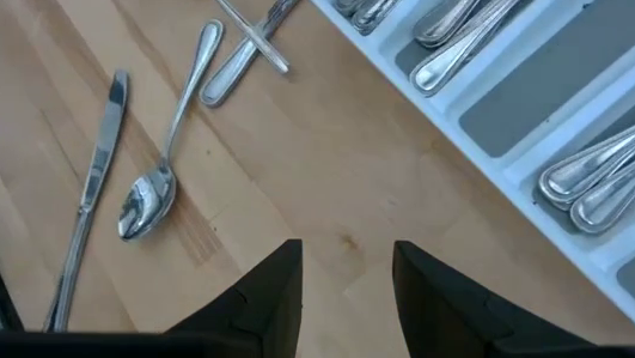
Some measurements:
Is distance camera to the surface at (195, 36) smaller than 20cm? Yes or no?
no
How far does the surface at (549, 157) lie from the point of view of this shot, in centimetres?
I'd say 21.4cm.
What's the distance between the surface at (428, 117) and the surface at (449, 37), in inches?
Approximately 2.1in.
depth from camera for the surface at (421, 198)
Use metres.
Somewhere near 0.242m.
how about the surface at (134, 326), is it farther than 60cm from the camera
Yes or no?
no
